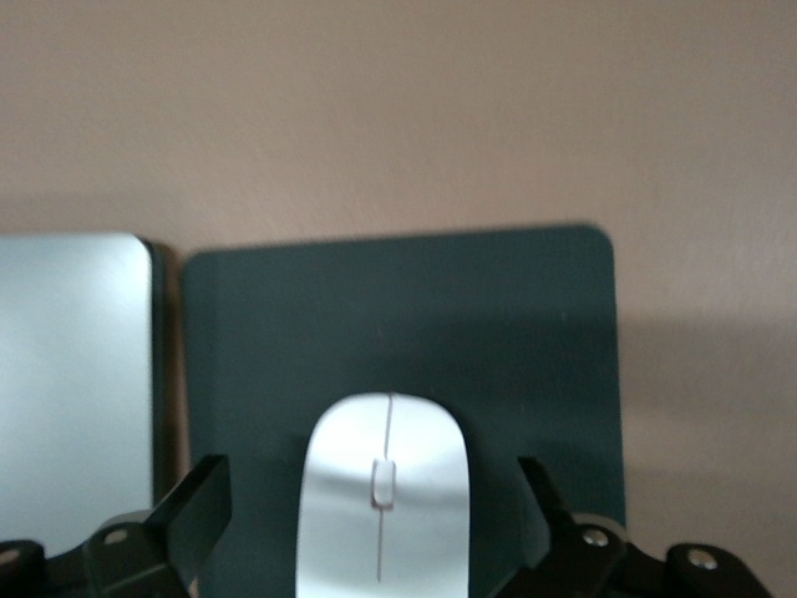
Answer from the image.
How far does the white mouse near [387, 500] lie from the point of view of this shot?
15.5 cm

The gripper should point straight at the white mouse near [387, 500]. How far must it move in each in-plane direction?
Right by 0.6 cm; down by 0.0 cm

